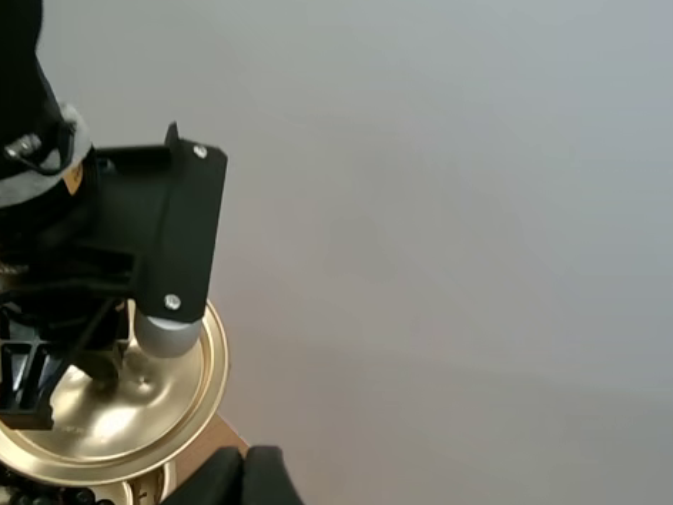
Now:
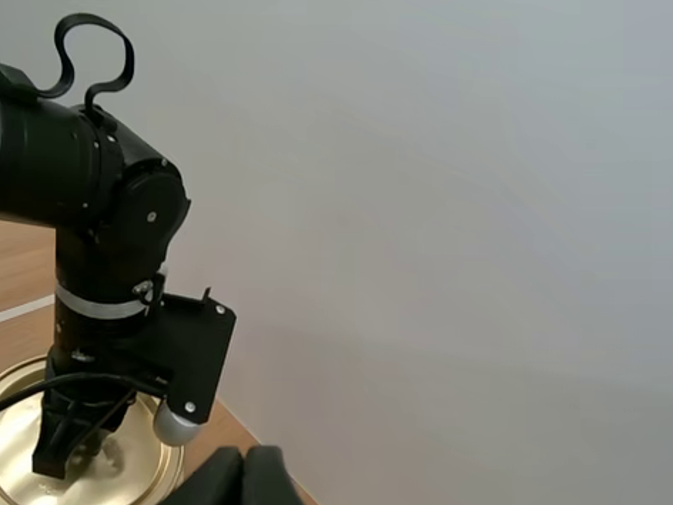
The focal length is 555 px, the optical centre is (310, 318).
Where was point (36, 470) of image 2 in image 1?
moved
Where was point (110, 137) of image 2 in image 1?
moved
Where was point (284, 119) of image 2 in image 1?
[275, 126]
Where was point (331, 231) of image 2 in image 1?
[323, 238]
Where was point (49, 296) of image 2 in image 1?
hidden
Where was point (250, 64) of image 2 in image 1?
[241, 72]
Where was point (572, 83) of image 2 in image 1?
[560, 91]
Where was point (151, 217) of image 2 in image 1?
moved
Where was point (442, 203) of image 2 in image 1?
[433, 209]
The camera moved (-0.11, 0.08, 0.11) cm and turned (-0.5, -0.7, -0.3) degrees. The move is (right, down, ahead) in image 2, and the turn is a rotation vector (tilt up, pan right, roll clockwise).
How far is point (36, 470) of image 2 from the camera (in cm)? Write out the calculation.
Same point in image 1: it moved, so can't triangulate
Depth by eye ≈ 33.9 cm
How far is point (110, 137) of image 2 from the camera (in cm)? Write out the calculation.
Same point in image 1: it moved, so can't triangulate
Depth by eye ≈ 27.8 cm
